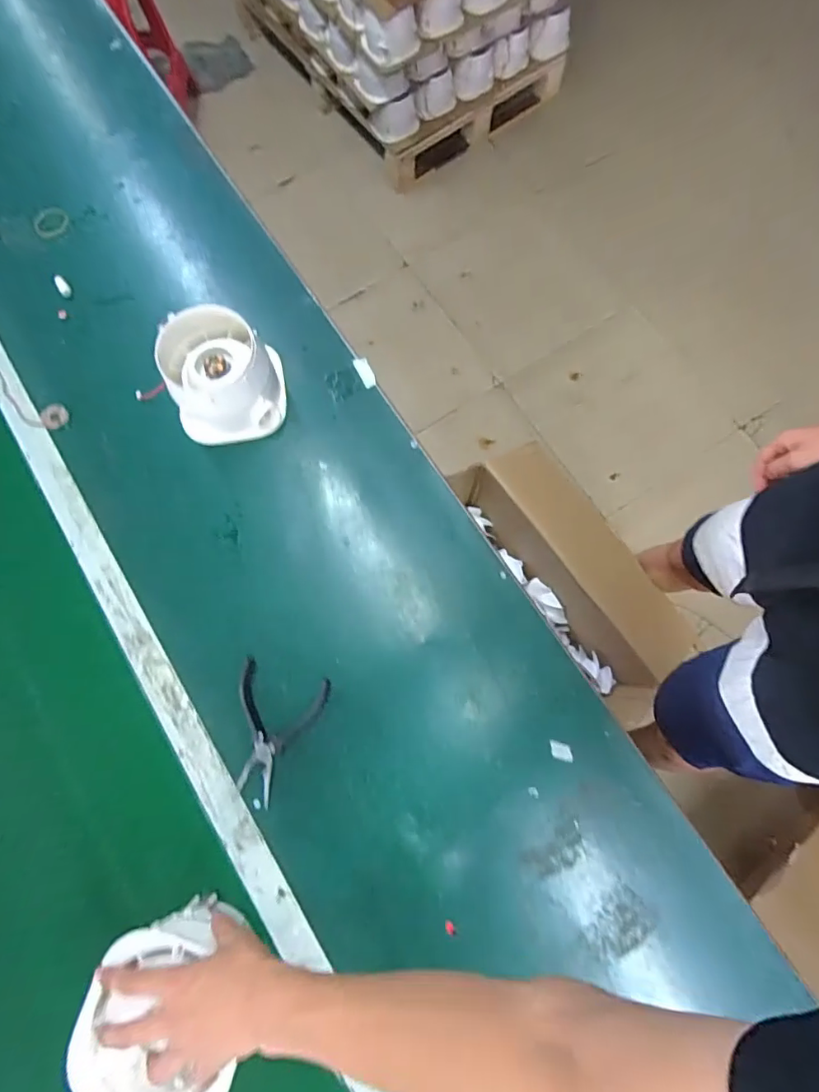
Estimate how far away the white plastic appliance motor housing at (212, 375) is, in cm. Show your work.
Edges: (214, 304), (214, 446)
True size parallel to the image plane ~ 17.8 cm
Apparent size = 446 - 304 = 142 px
Focal length ~ 510 px
Distance = focal length * true size / apparent size = 510 * 17.8 / 142 = 63.9 cm
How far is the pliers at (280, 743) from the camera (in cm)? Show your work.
Edges: (247, 657), (266, 809)
True size parallel to the image plane ~ 17.3 cm
Apparent size = sqrt((266 - 247)**2 + (809 - 657)**2) = 153 px
Distance = focal length * true size / apparent size = 510 * 17.3 / 153 = 57.7 cm
